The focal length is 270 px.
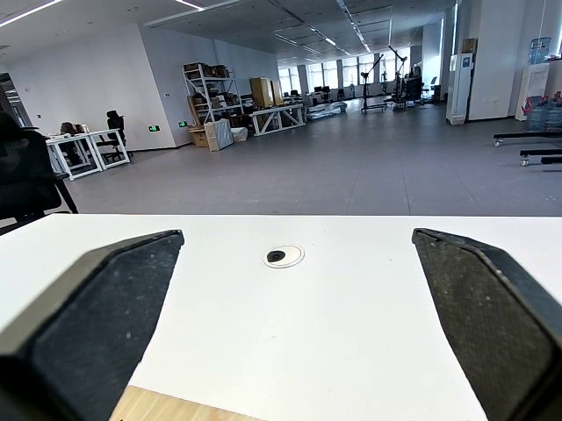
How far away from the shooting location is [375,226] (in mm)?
415

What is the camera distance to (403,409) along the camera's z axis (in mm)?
185

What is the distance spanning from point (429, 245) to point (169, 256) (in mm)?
86

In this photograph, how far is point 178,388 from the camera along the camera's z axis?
22.1 cm

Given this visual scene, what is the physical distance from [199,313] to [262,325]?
77 mm

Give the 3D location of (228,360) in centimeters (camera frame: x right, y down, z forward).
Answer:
(-5.7, 12.3, 23.9)

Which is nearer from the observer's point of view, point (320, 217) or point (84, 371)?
point (84, 371)

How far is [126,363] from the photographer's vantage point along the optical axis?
0.065 metres

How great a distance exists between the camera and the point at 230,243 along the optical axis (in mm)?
427

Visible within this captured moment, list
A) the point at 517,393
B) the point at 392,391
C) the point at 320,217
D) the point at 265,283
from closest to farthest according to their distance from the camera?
the point at 517,393 < the point at 392,391 < the point at 265,283 < the point at 320,217

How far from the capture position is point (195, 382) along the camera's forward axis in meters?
0.224

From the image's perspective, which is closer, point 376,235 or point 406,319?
point 406,319

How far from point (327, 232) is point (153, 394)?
0.969 ft

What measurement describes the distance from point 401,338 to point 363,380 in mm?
53

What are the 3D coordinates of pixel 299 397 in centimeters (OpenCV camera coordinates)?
(0.6, 13.2, 20.1)

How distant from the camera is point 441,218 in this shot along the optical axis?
0.406 m

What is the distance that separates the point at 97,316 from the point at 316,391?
192mm

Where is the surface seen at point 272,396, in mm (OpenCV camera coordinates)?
(-15, 133, 205)

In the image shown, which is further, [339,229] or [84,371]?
[339,229]

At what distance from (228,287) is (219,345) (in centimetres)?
8.4

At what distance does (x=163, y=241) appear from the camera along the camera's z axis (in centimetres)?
8.7

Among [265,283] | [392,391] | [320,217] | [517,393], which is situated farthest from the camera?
[320,217]

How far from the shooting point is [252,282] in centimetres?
33.1
